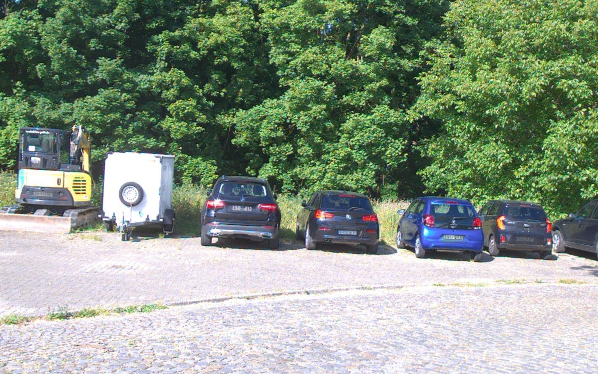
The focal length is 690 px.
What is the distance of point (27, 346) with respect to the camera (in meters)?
6.32

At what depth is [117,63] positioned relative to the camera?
2742 centimetres

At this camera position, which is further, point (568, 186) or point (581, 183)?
point (568, 186)

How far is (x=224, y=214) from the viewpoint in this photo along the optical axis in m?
15.6

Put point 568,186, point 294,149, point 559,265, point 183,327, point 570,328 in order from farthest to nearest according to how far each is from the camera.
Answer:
point 294,149 > point 568,186 > point 559,265 > point 570,328 > point 183,327

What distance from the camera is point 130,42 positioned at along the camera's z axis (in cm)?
3253

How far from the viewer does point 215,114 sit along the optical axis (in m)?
30.2

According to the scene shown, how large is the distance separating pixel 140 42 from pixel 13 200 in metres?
12.3

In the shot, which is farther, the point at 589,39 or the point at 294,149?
the point at 294,149

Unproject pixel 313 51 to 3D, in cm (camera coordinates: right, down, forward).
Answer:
(62, -546, 2940)

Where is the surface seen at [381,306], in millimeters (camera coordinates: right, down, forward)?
(1134, 1566, 9444)

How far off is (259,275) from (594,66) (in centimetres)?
1704

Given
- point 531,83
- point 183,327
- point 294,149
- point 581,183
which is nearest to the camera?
point 183,327

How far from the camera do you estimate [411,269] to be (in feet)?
45.8

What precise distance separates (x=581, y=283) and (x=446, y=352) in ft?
25.9

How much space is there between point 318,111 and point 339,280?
687 inches

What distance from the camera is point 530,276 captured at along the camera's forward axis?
14.1 metres

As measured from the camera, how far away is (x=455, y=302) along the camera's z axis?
994cm

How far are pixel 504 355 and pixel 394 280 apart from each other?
532cm

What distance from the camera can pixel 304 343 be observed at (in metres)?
6.80

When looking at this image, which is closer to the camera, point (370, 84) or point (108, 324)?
point (108, 324)

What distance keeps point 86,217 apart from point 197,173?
9.98 metres

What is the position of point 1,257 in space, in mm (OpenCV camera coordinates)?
(-5288, 1207, 12390)
